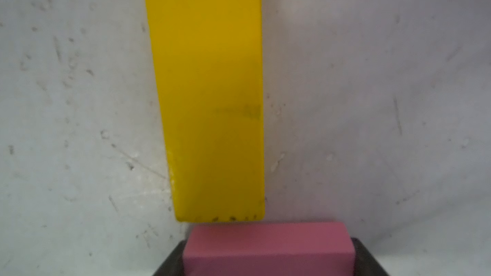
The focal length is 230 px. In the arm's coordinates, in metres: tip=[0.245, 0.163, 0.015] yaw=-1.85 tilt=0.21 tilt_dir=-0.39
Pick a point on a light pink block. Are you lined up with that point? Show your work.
Light pink block: at (256, 268)
Where the gripper would land: (268, 253)
Error right in the picture ≈ -0.005 m
Error up in the picture ≈ 0.004 m
Picture right, in the arm's axes = (cos(yaw), sin(yaw)) = (cos(-1.85), sin(-1.85)) = (-0.276, -0.961)
Picture up, in the arm's axes = (-sin(yaw), cos(yaw)) = (0.961, -0.276)
Move = error right × picture right + error up × picture up = -0.005 × (-0.276, -0.961) + 0.004 × (0.961, -0.276) = (0.005, 0.004) m
Goal = tip + move = (0.245, 0.163) + (0.005, 0.004) = (0.250, 0.167) m
Distance to move = √(0.005² + 0.004²) = 0.006 m
Lined up (within 0.02 m)? 0.006 < 0.02, so yes
